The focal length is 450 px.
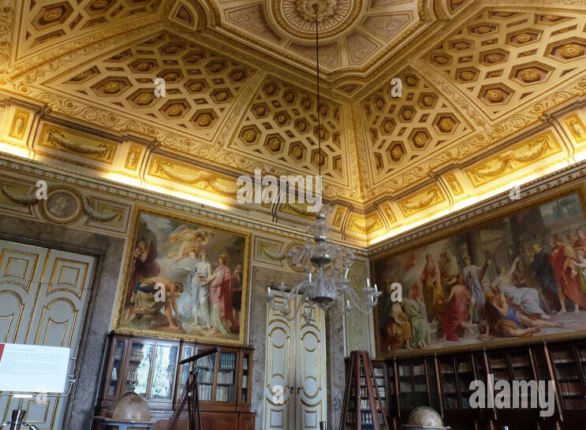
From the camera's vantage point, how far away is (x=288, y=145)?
11521 mm

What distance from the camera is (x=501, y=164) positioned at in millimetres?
10346

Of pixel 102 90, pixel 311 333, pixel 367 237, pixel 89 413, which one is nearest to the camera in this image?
pixel 89 413

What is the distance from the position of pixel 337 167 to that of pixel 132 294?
6313mm

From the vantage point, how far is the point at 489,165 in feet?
34.5

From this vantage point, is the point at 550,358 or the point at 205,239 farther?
the point at 205,239

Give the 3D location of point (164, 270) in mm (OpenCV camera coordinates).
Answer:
(-2823, 1231, 9638)

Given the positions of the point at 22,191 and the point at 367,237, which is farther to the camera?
the point at 367,237

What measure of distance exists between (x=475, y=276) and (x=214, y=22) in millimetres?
7689

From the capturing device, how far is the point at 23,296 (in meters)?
8.14

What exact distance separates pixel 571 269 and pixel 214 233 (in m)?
7.38

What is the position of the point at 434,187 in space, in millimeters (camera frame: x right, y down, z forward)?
(3572, -689, 11524)

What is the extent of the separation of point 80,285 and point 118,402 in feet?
17.0

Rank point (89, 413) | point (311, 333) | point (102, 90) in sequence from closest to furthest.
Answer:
point (89, 413)
point (102, 90)
point (311, 333)

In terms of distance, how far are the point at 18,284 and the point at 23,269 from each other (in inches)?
12.0

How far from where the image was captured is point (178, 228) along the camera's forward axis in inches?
399

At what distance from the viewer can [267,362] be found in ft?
33.3

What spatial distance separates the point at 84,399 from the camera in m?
7.85

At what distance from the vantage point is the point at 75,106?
9217mm

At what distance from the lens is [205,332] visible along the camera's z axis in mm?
9565

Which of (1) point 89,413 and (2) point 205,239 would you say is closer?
(1) point 89,413

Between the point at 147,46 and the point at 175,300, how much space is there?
5.29 m

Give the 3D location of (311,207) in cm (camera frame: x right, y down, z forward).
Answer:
(49, -18, 1211)
